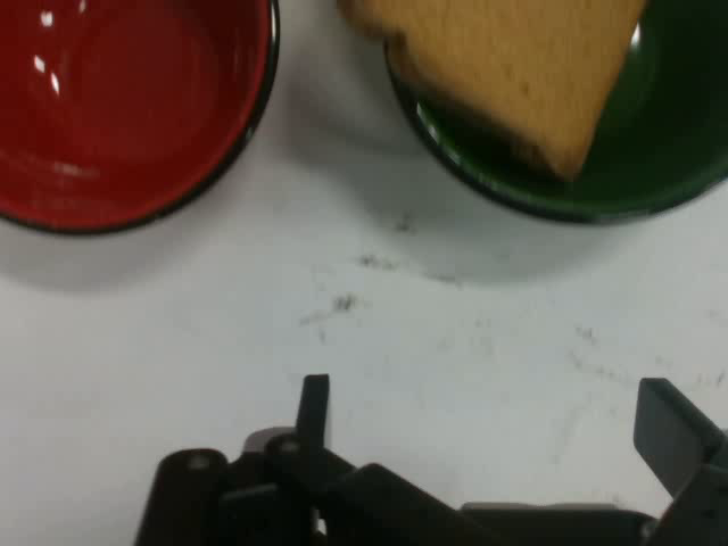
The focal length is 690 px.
Q: Distance of pixel (567, 82) from the lens?
a) 25.1 cm
b) 5.2 cm
c) 8.8 cm
d) 14.8 cm
A: a
Q: What is the true 3D distance from the green bowl at (636, 181) to the bread at (513, 58)?
a) 7.5 cm
b) 10.6 cm
A: a
Q: How far is the red bowl at (115, 102) to pixel (454, 74)?
a) 38.3 cm
b) 58.5 cm
c) 16.5 cm
d) 25.1 cm
A: c
